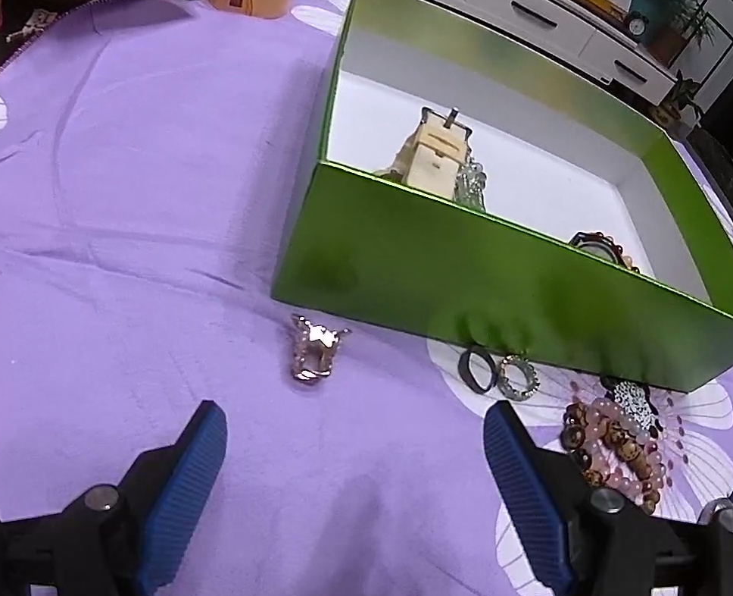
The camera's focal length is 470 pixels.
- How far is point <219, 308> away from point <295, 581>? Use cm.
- 10.4 cm
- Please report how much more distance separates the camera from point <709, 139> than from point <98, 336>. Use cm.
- 210.6 cm
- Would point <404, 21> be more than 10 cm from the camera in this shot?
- yep
